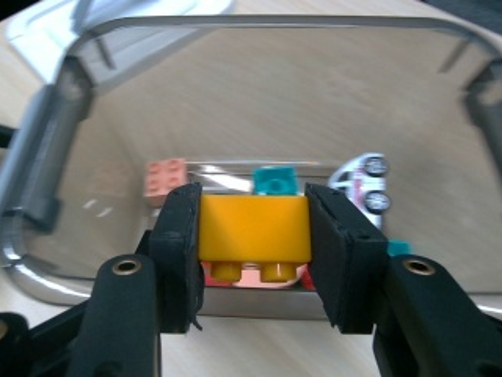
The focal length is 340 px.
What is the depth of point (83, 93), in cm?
19.5
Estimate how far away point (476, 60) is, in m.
0.184
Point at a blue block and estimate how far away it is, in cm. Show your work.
Pixel: (276, 181)
Edge pixels: (253, 180), (297, 180)
Size in the image = 297 - 253 = 44 px
Real size ≈ 3.3 cm
Distance = focal length × real size / size in the image = 340 × 3.3 / 44 = 25.5 cm
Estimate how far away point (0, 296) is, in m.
0.250
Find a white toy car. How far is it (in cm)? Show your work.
Pixel: (360, 179)
Edge pixels: (346, 162), (389, 199)
Size in the image = √((389 - 346)² + (199 - 162)²) = 57 px
Real size ≈ 3.9 cm
Distance = focal length × real size / size in the image = 340 × 3.9 / 57 = 23.3 cm
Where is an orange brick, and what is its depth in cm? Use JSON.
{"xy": [167, 170], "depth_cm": 27.4}
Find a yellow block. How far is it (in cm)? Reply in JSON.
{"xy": [253, 225], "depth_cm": 9.4}
